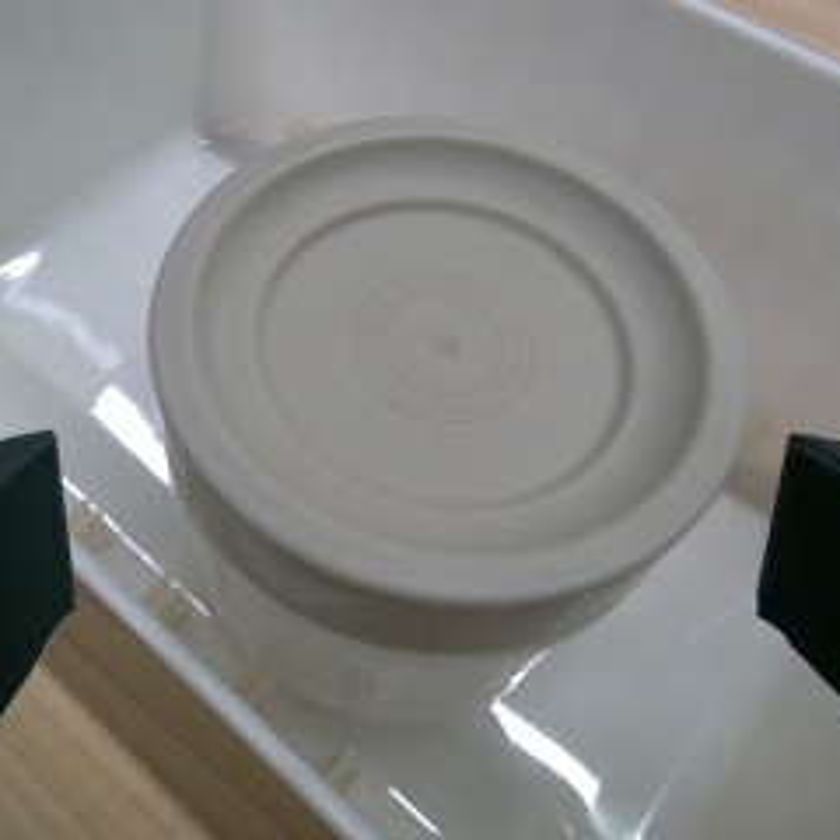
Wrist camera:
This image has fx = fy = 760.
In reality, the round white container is 7 cm wide.
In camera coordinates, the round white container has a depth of 10 cm.
